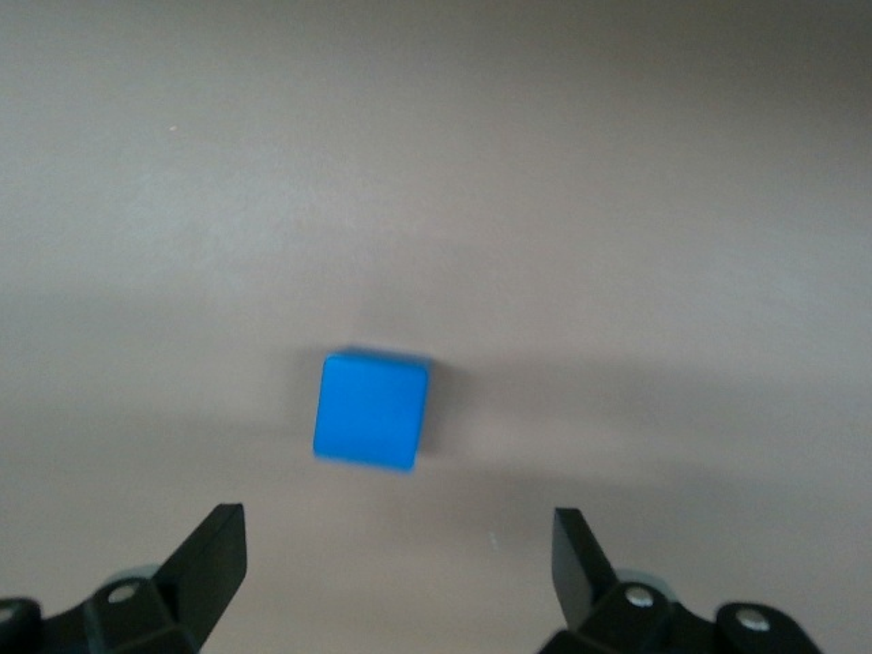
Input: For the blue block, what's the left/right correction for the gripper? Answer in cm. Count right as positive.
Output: -1.9
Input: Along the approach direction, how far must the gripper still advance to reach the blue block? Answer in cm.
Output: 9.1
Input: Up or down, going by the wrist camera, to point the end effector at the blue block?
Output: up
